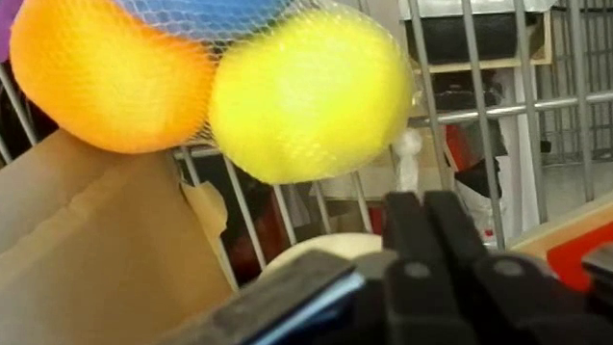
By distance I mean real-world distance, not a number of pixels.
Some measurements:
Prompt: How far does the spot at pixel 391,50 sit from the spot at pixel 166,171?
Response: 0.139m

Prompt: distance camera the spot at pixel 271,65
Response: 0.257m

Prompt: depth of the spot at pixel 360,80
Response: 0.255m

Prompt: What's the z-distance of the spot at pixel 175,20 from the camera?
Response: 0.246m

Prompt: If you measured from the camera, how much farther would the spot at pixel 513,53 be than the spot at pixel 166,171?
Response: 0.300m

